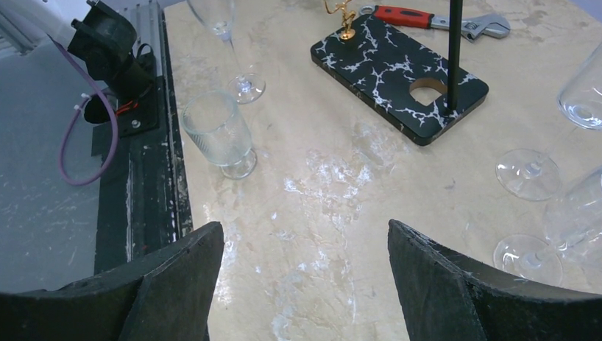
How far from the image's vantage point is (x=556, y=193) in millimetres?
375

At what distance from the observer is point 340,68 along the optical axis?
1.679ft

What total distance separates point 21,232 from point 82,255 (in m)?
0.12

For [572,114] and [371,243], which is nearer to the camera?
[572,114]

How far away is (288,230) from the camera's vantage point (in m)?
0.41

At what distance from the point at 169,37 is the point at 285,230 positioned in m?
0.50

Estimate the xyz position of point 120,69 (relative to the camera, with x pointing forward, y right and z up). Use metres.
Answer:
(0.513, -0.288, 0.161)

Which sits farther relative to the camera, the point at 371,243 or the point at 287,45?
the point at 287,45

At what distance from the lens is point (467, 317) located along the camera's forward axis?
72mm

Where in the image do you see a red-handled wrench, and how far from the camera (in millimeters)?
(432,19), 548 millimeters

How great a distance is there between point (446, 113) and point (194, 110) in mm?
335

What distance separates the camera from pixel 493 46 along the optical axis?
1.677ft

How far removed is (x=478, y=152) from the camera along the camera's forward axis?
0.42m

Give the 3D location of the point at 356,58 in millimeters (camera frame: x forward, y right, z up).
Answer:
(516, 90, 181)

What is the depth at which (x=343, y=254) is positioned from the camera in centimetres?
38.0

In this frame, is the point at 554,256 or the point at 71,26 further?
the point at 71,26

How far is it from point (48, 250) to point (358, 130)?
46.6cm

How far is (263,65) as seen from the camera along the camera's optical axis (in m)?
0.57
